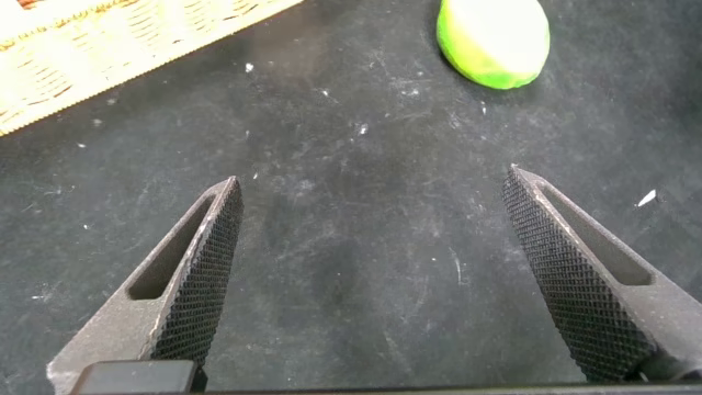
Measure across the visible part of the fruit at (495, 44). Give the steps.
Real span ≈ 7.5 cm
Edge pixels: (438, 44), (550, 44)
Span in pixels = 550 - 438 = 112 px
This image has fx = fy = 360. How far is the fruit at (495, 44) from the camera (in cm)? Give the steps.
Depth = focal length × real span / span in pixels = 360 × 7.5 / 112 = 24.1 cm
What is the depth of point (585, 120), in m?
0.286
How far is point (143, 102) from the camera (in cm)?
23.2
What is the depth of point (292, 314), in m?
0.217
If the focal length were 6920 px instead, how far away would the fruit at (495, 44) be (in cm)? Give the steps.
Depth = focal length × real span / span in pixels = 6920 × 7.5 / 112 = 463.4 cm
